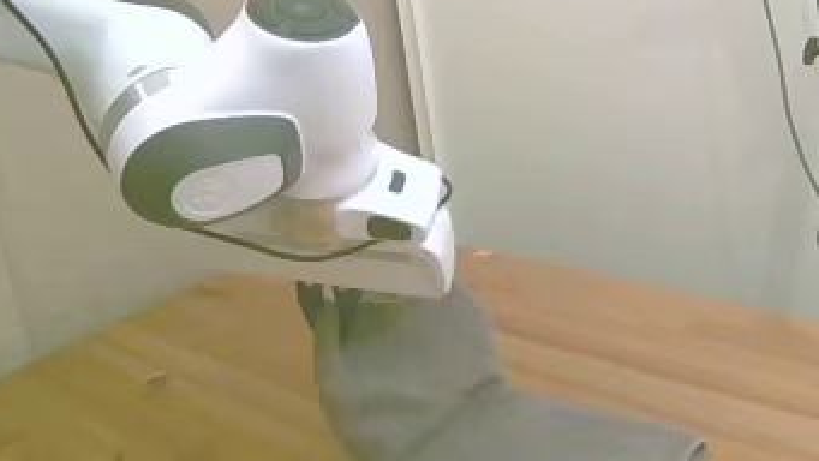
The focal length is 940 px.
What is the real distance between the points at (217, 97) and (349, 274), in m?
0.219
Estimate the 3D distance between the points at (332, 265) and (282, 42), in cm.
22.3
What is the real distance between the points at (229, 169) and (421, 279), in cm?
21.0
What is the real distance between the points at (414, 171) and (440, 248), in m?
0.060
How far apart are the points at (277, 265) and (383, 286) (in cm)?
8.3
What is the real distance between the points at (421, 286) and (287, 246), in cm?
10.7
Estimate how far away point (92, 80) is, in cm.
60.7
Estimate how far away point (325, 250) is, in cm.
71.5
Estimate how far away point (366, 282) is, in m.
0.730
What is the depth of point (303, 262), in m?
0.725
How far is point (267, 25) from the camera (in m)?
0.570
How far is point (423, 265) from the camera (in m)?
0.708
